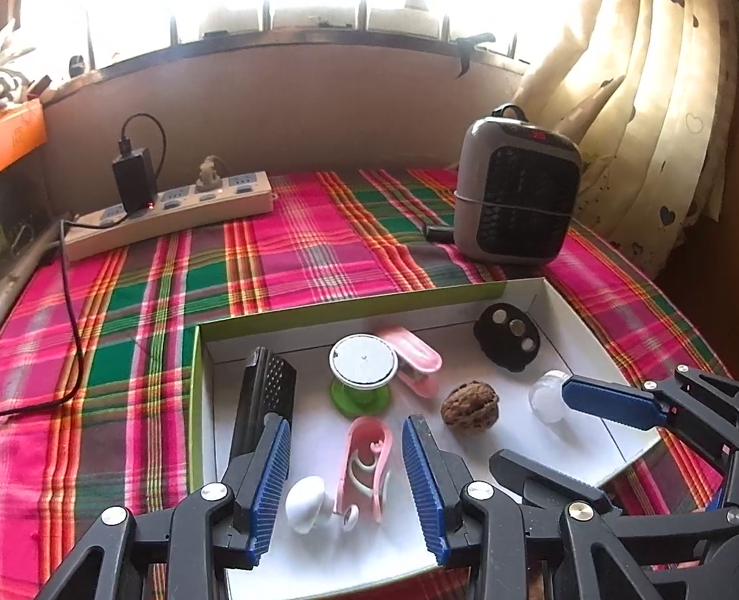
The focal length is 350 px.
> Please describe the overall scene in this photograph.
A shallow tray holding several small items, including pink clips and a brown, wrinkled walnut, rests on a brightly colored table covering, with black and blue gripper jaws in the foreground. Behind it are a power strip with items plugged in and a grey and black appliance. Bright light enters through a window at the back, beside a pale curtain with a heart pattern.
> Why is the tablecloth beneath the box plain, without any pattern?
The tablecloth is not plain; it has a colorful plaid pattern.
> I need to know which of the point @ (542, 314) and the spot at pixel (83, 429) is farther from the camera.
the point @ (542, 314)
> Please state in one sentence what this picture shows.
The picture shows robotic gripper jaws positioned over a shallow box of small assorted objects on a table covered with a plaid cloth.
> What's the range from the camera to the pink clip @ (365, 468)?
14.3 centimetres
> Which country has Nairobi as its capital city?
Kenya
